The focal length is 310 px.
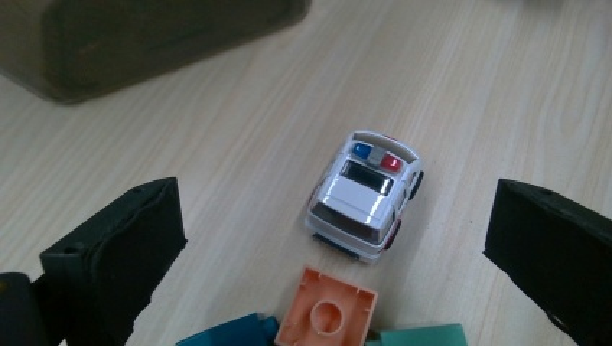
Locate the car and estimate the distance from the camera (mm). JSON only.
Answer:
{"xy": [365, 193], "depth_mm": 132}

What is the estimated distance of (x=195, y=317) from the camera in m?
0.147

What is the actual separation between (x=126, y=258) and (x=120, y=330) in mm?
14

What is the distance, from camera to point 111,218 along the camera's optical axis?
6.6 cm

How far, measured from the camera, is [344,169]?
138 millimetres

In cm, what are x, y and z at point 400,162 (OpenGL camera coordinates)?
(4.1, 0.5, -13.6)

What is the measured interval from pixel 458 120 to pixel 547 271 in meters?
0.132

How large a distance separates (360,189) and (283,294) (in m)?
0.063

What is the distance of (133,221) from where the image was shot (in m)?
0.067

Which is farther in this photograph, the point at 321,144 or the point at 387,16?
the point at 387,16

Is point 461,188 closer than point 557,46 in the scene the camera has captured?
Yes

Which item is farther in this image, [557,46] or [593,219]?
[557,46]

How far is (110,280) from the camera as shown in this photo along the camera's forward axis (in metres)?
0.060

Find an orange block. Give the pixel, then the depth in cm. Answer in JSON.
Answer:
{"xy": [328, 313], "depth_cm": 12.6}

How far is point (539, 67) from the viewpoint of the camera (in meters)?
0.198

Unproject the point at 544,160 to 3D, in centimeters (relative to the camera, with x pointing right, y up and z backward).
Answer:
(13.1, 0.7, -17.0)

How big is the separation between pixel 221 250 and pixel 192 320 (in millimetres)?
34

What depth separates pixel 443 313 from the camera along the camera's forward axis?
142 millimetres

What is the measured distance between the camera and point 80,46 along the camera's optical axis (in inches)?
8.96
